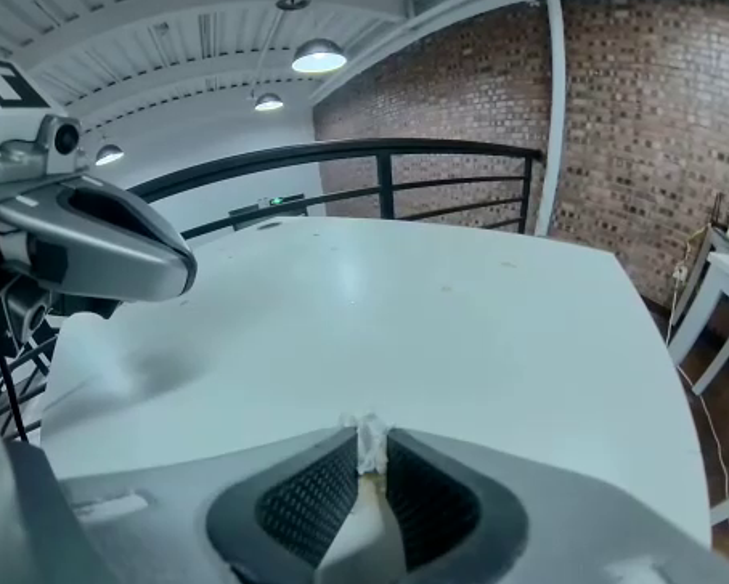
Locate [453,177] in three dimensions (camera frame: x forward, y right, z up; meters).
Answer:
(2.620, 1.022, 1.352)

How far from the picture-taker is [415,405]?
12.7cm

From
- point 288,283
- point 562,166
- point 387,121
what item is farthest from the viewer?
point 387,121

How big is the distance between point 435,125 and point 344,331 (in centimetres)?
321.4

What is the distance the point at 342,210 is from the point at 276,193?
177.3cm

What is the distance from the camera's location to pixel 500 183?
213.8 cm

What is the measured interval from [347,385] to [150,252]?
13.3 centimetres

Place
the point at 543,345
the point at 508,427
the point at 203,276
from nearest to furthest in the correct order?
the point at 508,427
the point at 543,345
the point at 203,276

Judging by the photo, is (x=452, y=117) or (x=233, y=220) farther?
(x=452, y=117)

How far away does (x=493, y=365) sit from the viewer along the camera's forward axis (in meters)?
0.14

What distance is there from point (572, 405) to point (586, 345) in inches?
2.56

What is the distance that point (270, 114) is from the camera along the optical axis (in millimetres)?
4802

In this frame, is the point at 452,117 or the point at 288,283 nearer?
the point at 288,283

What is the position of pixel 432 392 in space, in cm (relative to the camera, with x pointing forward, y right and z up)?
(13.3, 4.0, -5.9)

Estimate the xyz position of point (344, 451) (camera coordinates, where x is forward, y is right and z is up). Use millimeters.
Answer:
(88, -9, -65)

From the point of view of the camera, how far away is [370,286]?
25.6cm

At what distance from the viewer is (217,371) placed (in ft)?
0.55

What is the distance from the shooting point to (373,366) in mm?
157

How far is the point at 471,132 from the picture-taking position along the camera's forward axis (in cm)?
219.1

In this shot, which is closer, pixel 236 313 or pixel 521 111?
pixel 236 313

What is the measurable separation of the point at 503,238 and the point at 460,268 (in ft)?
0.48

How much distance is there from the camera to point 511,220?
71.34 inches

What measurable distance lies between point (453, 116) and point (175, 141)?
5.31 metres
